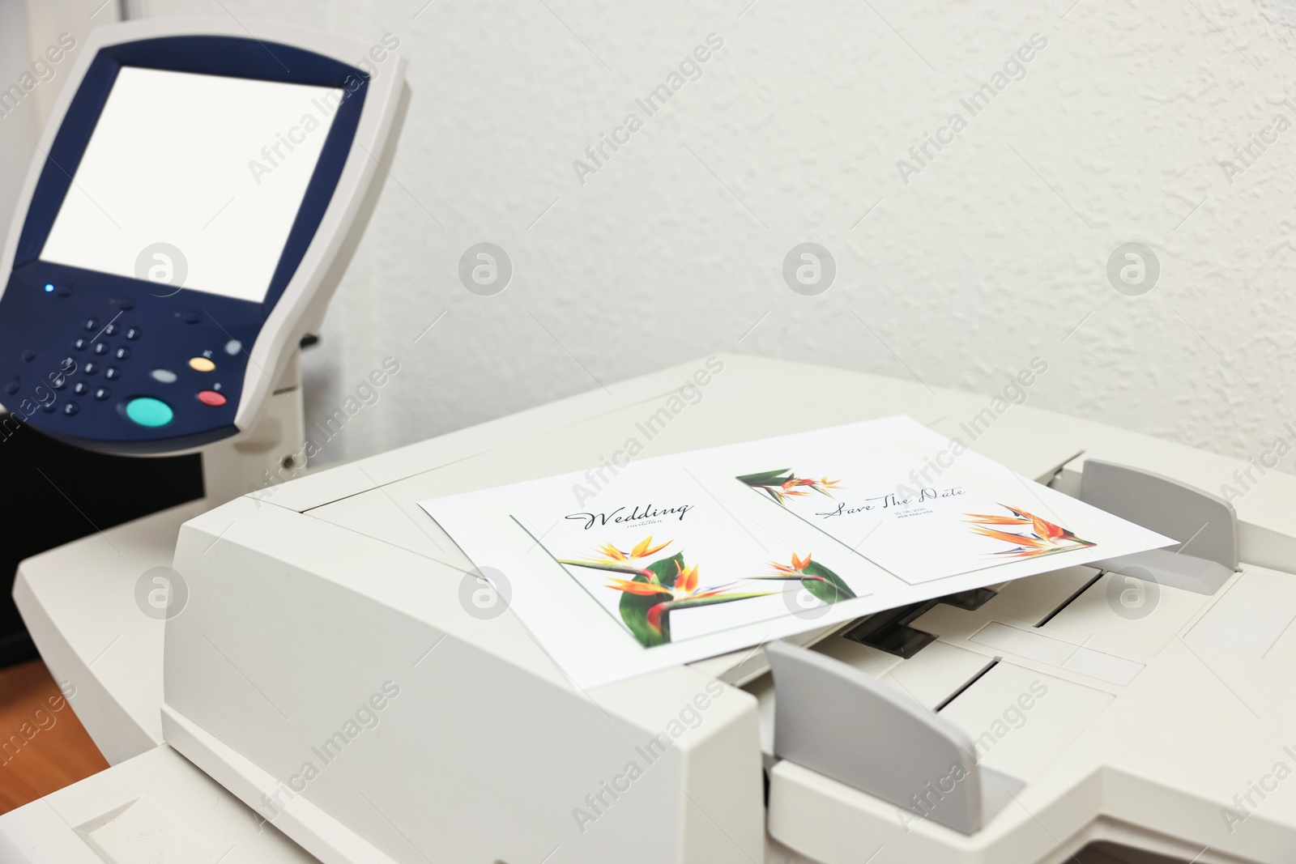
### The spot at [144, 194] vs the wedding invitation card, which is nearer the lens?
The wedding invitation card

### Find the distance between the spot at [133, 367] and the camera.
643 millimetres

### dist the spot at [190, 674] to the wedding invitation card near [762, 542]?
243 millimetres

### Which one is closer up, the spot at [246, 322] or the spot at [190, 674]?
The spot at [190, 674]

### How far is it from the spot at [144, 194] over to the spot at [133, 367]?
96 millimetres

